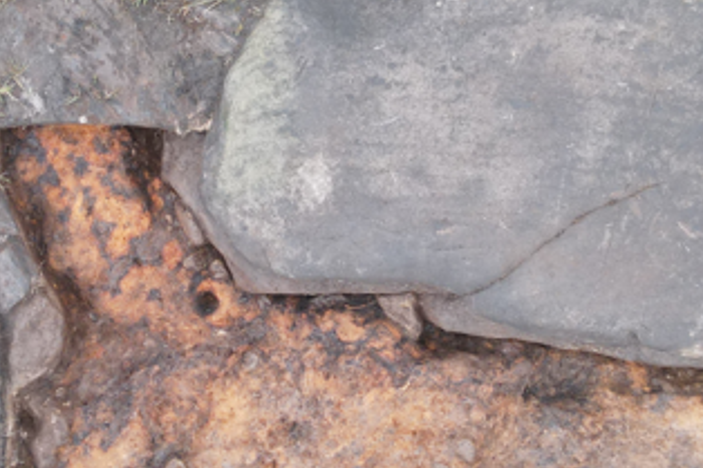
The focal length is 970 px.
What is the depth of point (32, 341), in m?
2.527
